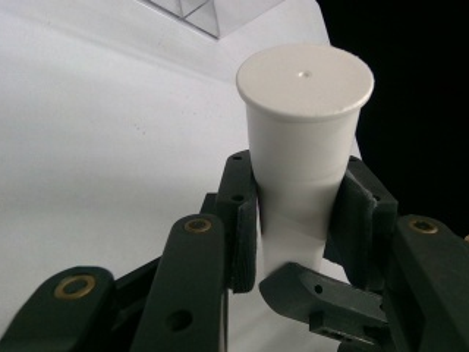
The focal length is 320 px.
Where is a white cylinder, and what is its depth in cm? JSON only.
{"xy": [305, 82], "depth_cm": 7.4}
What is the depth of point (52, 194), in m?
0.12
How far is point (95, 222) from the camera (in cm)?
13.4
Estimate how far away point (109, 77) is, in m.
0.16
